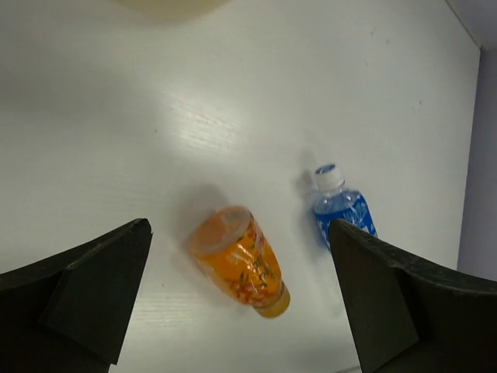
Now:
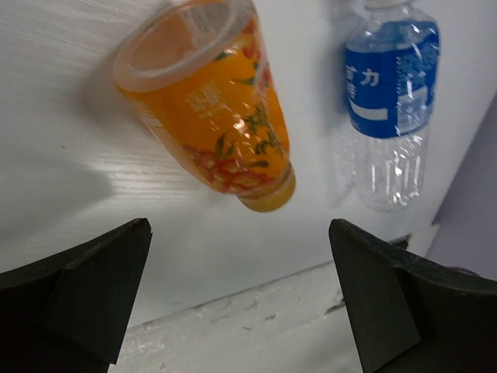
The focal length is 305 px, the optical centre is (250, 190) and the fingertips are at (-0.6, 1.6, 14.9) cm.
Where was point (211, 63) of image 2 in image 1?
[235, 243]
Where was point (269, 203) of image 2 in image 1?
[273, 311]
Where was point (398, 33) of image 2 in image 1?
[340, 201]
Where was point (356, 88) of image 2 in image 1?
[326, 233]
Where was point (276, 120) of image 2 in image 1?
[270, 260]
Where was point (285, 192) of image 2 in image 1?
[282, 302]
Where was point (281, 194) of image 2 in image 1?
[280, 304]
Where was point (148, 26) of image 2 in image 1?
[204, 223]
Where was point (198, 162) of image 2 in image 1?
[231, 287]
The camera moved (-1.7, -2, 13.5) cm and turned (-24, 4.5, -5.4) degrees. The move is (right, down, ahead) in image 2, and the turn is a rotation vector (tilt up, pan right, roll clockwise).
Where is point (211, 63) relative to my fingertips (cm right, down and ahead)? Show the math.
In image 1: (235, 243)
Lens distortion: small
Corrected for the turn = (235, 243) rotated by (24, -4.5, 5.4) degrees = (211, 110)
Parallax in y = 110 − 63 = 47 px
Pixels from centre = 110 − 190 = -80 px
Depth = (focal length × move down − pixels from centre × move ahead) / parallax = (305 × (-2) − (-80) × 13.5) / 47 = (-610 − (-1080)) / 47 = 470 / 47 = 10.0 cm
Right of the camera = (x − centre x) × depth / focal length = (211 − 250) × 10.0 / 305 = -1.3 cm
Down from the camera = (y − centre y) × depth / focal length = (63 − 190) × 10.0 / 305 = -4.2 cm
From the fingertips = (right, down, depth) − fingertips = (-1.3, -4.2, 10.0) − (-0.6, 1.6, 14.9) = (-0.7, -5.8, -4.9) cm
Would the fingertips close on that exact spot? no
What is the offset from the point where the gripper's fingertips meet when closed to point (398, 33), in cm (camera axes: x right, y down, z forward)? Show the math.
In image 1: (340, 201)
Lens distortion: small
Corrected for the turn = (340, 201) rotated by (24, -4.5, 5.4) degrees = (324, 77)
Parallax in x = 324 − 398 = -74 px
Pixels from centre = 324 − 250 = 74 px
Depth = (focal length × move right − pixels from centre × move ahead) / parallax = (305 × (-1.7) − 74 × 13.5) / (-74) = (-518.5 − 999) / (-74) = -1517.5 / (-74) = 20.5 cm
Right of the camera ≈ 10.1 cm
Down from the camera ≈ -10.7 cm
From the fingertips = (right, down, depth) − fingertips = (10.1, -10.7, 20.5) − (-0.6, 1.6, 14.9) = (10.7, -12.3, 5.6) cm
Would the fingertips close on that exact spot? no
